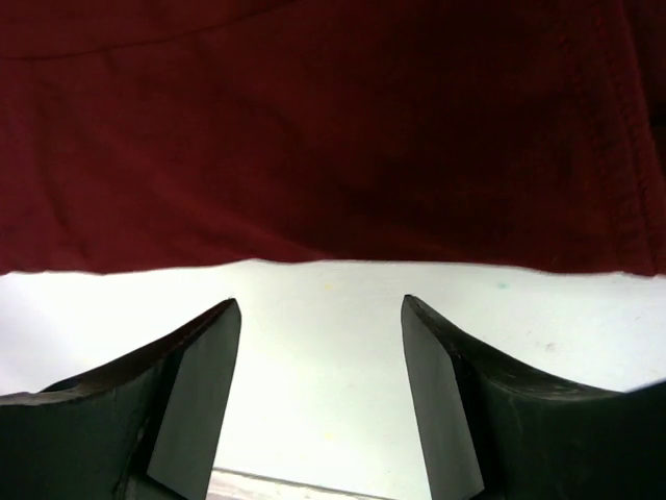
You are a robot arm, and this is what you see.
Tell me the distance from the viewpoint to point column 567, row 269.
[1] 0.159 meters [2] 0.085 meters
[1]
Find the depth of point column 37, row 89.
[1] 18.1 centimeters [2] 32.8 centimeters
[1]
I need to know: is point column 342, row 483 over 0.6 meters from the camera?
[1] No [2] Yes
[1]
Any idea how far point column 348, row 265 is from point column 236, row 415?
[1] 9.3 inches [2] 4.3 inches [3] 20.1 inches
[1]
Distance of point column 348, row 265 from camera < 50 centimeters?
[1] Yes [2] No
[1]
